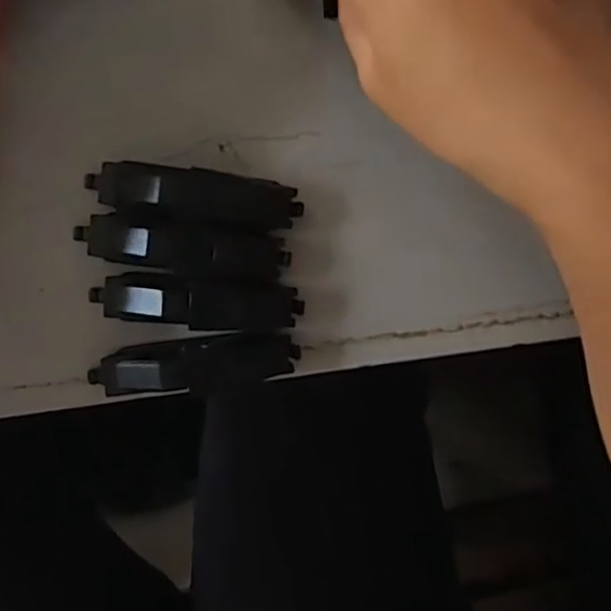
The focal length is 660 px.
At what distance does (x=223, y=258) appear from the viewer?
0.832 ft

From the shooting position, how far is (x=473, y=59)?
0.184 metres

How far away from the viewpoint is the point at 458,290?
0.286 meters

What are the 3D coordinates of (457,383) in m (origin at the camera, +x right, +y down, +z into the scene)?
(0.198, 0.105, 0.938)

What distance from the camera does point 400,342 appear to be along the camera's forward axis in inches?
11.19

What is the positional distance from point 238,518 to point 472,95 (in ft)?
1.054

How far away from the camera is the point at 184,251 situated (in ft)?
0.809

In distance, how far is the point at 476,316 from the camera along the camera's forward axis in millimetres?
290

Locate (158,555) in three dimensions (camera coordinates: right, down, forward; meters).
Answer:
(-0.136, 0.229, 0.589)

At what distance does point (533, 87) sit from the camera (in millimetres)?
184

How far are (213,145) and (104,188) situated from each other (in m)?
0.047

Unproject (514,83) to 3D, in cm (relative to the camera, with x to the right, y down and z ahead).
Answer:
(5.3, -5.9, 18.4)

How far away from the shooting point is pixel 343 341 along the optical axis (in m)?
0.278

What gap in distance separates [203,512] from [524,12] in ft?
1.177

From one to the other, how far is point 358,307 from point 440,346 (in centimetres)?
4.0

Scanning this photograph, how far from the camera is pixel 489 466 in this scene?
923 millimetres
